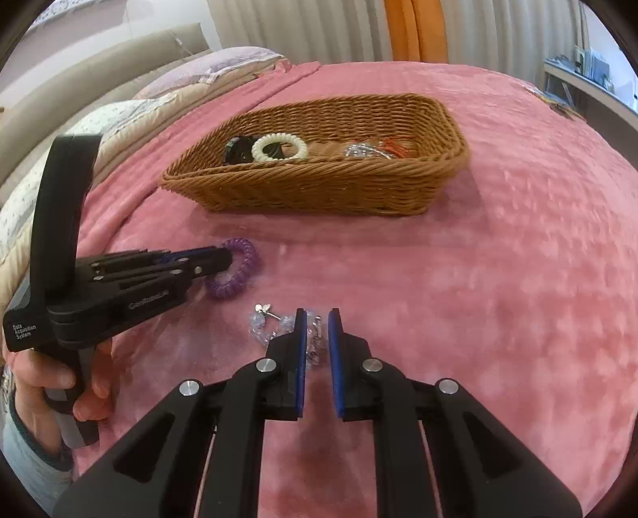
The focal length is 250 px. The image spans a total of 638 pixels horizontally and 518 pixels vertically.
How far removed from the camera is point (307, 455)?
0.312 ft

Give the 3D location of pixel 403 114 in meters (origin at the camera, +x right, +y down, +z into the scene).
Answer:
(0.102, -0.174, 0.249)

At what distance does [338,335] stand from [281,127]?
30.2cm

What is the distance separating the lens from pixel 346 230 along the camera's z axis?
192 millimetres

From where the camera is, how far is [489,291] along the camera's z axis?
0.13 m

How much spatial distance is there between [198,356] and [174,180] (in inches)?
6.30

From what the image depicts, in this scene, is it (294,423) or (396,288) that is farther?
(396,288)

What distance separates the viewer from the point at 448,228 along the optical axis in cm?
17.0

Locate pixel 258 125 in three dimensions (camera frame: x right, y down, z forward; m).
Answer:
(-0.088, -0.193, 0.315)

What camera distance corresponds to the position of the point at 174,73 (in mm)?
651

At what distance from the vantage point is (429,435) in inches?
2.33

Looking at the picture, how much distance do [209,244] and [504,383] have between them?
9.82 inches

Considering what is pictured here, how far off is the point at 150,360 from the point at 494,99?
2.478 feet

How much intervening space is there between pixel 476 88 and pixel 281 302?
75.7cm

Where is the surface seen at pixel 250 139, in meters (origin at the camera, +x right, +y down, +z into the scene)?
(-0.077, -0.134, 0.248)

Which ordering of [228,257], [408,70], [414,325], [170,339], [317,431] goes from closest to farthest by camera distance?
1. [317,431]
2. [414,325]
3. [170,339]
4. [228,257]
5. [408,70]

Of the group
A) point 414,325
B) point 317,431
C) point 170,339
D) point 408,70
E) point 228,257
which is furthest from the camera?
point 408,70

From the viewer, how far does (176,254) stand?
16.3cm

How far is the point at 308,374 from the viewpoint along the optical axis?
0.12 meters

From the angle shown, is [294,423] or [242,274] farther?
[242,274]

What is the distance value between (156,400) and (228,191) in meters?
0.19

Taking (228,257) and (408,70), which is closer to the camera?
(228,257)

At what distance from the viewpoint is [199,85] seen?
618mm
